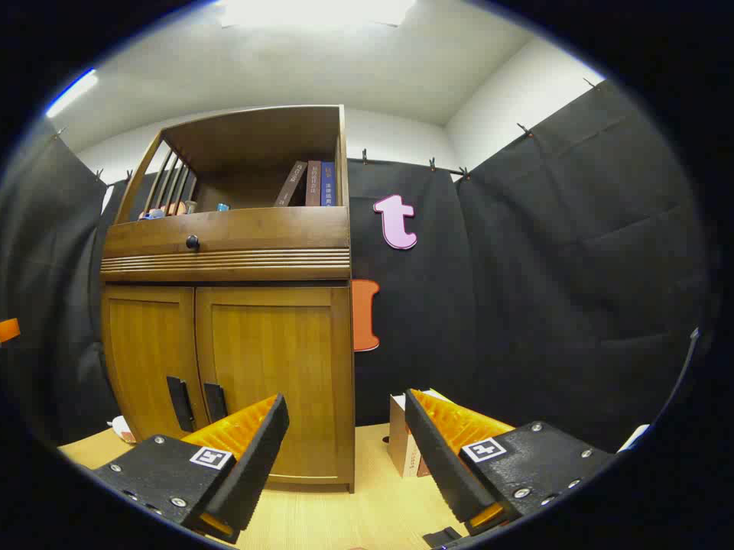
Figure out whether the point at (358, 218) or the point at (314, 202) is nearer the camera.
The point at (314, 202)

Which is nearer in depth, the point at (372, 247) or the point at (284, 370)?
The point at (284, 370)

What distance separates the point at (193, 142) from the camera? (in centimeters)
Approximately 55.1cm

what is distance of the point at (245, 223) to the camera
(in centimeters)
Approximately 39.9cm

